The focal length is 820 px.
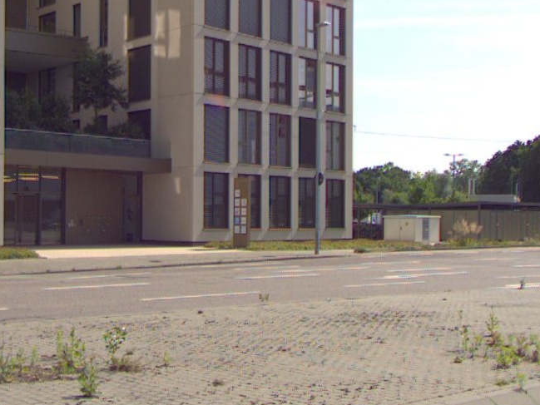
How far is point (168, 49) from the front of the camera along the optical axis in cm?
4450

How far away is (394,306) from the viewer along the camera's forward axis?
11.4 m

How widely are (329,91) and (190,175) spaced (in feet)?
46.5

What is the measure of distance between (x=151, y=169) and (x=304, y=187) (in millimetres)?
10725

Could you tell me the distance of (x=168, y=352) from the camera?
7094mm

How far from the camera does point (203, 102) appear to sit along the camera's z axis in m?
44.7

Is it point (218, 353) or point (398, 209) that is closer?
point (218, 353)

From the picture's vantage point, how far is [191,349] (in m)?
7.46

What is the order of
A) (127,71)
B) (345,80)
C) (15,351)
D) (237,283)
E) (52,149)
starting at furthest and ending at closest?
1. (345,80)
2. (127,71)
3. (52,149)
4. (237,283)
5. (15,351)

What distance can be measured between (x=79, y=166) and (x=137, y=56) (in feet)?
24.8

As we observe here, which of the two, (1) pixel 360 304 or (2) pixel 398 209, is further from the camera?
(2) pixel 398 209

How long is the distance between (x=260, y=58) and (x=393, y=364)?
138 ft

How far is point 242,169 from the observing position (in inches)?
1673

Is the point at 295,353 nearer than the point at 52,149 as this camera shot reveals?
Yes

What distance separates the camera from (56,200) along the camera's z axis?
42094 millimetres

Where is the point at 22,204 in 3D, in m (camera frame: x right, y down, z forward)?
(-15.55, 0.13, 49.82)

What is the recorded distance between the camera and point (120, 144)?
43403mm

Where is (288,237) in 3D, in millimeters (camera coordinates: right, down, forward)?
(810, 1759, 43582)

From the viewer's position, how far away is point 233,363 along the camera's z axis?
687 centimetres

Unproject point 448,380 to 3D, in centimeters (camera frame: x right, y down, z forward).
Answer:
(133, 131, 660)

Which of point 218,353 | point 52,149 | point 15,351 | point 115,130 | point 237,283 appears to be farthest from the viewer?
point 115,130

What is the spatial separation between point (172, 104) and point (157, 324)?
1427 inches

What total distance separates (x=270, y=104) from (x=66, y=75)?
42.9ft
